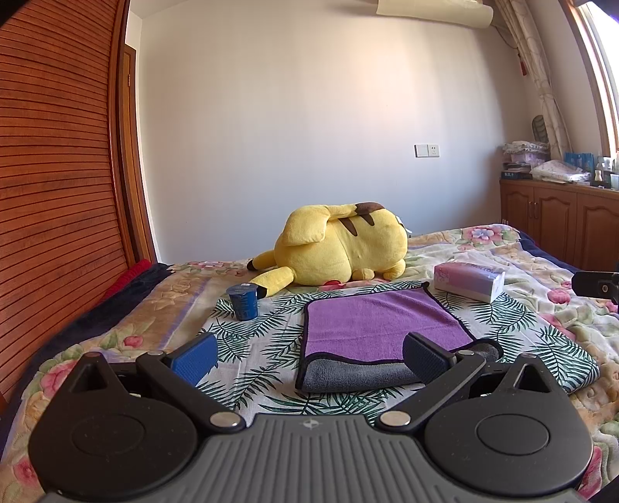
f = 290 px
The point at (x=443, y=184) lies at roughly 172 centimeters from the camera.
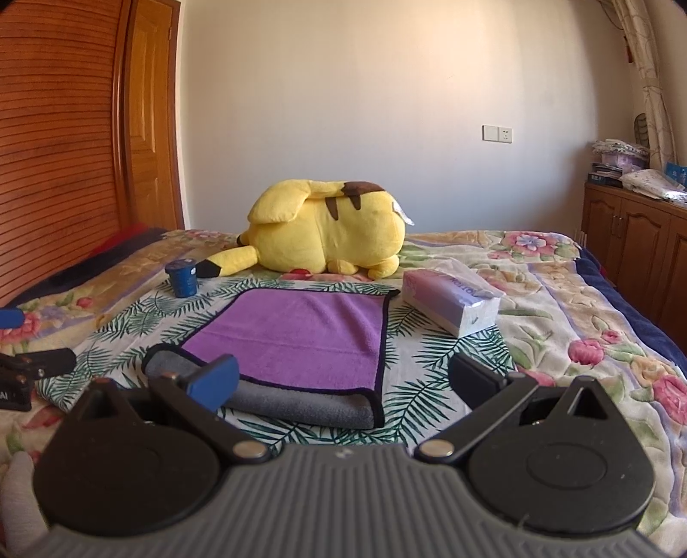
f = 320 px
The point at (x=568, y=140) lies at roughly 132 centimeters from the camera.
